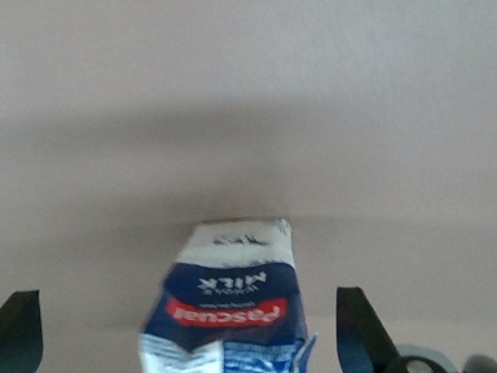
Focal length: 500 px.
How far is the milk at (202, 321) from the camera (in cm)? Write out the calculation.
Actual size ≈ 7.0 cm
Edges: (146, 321), (304, 321)
Size in pixels = 304 - 146 = 158 px
Distance from the camera = focal length * actual size / size in pixels = 500 * 7.0 / 158 = 22.2 cm
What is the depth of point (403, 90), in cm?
37.1
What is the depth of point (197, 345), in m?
0.203
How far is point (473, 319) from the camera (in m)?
0.377
